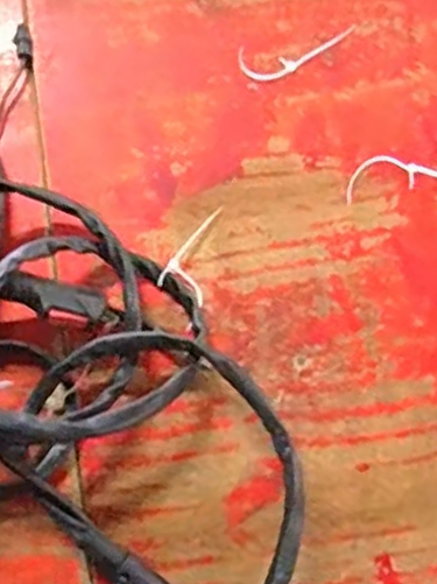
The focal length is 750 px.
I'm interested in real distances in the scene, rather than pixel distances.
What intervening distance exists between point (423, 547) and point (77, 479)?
329mm

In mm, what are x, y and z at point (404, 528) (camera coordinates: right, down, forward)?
(175, 222, 717)

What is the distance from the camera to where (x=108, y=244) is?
73.0cm

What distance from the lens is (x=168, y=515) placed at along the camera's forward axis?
2.308 feet

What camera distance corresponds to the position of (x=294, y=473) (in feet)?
2.169

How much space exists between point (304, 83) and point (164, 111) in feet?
0.511

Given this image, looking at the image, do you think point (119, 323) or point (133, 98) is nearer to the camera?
point (119, 323)

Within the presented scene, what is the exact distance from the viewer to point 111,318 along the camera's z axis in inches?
28.26

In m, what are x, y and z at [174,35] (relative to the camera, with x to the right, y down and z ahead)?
(-0.050, -0.287, 0.827)

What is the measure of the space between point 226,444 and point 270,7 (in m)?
0.481

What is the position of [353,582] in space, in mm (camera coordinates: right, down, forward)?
(125, 268, 706)

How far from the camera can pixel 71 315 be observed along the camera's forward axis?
2.280 feet

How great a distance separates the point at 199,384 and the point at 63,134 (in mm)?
305

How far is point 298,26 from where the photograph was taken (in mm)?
829

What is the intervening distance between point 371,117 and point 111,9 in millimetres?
314

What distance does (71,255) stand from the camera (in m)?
0.753

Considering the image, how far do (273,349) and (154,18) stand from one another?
0.395m

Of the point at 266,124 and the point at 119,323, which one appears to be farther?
the point at 266,124

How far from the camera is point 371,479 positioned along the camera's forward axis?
2.389 feet

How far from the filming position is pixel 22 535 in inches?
27.72

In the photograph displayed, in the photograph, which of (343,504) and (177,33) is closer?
(343,504)
